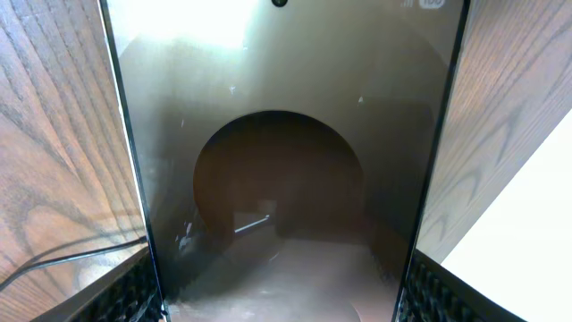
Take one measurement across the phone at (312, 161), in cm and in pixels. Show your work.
Real size ≈ 7.9 cm
Edges: (132, 161), (433, 161)
Size in the image = 433 - 132 = 301 px
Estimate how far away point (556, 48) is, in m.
0.272
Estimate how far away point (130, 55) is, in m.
0.067
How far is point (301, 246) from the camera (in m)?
0.084
